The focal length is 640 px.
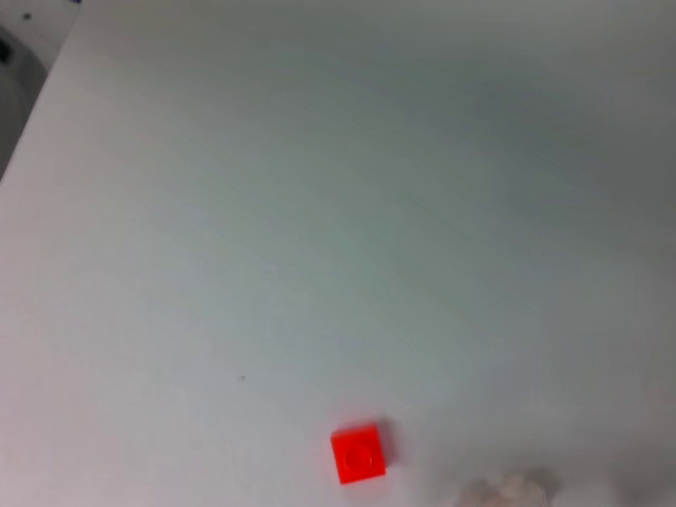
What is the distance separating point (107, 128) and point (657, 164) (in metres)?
0.198

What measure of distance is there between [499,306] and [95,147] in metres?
0.157

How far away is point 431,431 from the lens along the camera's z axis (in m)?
0.221

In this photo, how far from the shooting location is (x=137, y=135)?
0.236 meters

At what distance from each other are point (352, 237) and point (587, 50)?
108 mm

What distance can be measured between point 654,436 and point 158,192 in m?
0.192

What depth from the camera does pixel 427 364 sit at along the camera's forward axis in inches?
8.82

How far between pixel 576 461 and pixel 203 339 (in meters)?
0.135

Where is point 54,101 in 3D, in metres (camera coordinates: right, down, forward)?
(-0.107, -0.057, 0.239)

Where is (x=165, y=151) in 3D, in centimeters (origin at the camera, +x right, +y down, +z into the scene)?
(-6.6, -3.8, 23.5)

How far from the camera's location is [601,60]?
0.232m

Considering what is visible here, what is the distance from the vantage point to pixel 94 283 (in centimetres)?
23.1

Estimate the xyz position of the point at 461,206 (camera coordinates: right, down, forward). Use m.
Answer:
(0.042, -0.018, 0.229)

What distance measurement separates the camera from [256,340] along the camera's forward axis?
0.226 metres

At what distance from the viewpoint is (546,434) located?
0.220m

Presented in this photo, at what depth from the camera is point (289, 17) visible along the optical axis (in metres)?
0.240

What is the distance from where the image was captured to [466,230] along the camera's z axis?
22.8 centimetres
